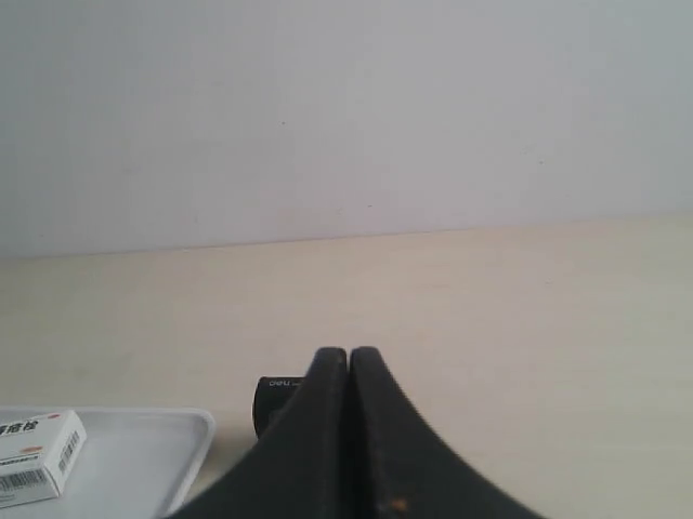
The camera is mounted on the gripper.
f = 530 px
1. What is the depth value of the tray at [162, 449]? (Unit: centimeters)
40.5
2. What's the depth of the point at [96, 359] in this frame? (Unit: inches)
21.1
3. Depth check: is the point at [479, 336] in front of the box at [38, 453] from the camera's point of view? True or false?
False.
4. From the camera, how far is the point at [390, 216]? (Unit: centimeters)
67.6
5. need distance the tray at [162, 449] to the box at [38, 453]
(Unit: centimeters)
8.2
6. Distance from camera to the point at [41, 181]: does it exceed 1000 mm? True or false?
False.
